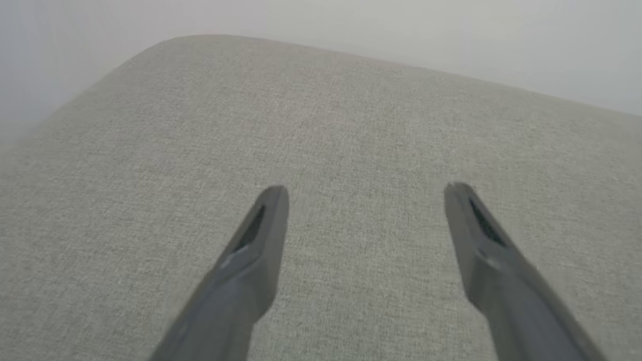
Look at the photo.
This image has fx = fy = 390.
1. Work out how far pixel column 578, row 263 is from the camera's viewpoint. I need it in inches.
8
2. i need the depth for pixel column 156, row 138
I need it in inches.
11
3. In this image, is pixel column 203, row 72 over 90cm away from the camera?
no
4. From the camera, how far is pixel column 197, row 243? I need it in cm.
22
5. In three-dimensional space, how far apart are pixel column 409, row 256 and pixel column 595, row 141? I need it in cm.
20
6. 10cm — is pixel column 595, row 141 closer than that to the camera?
no
